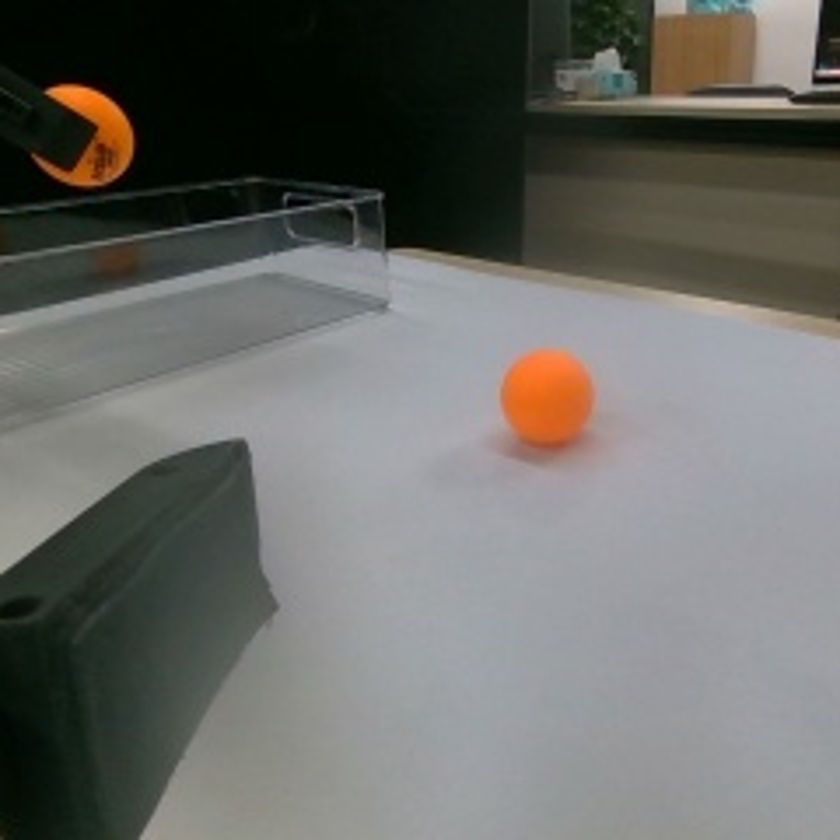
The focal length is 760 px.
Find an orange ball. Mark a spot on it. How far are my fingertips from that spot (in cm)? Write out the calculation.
Where the fingertips would meet: at (598, 463), depth ≈ 11.2 cm
Orange ball: at (547, 383), depth ≈ 31.0 cm
Forward = object depth − fingertip depth = 31.0 − 11.2 = 19.8 cm
Right of the fingertips ≈ -0.5 cm
Down from the fingertips ≈ -2.1 cm
Straight-line distance = √(forward² + right² + down²) = √(19.8² + (-0.5)² + (-2.1)²) = 19.9 cm
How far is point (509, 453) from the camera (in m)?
0.325
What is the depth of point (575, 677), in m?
0.204
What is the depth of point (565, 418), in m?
0.311
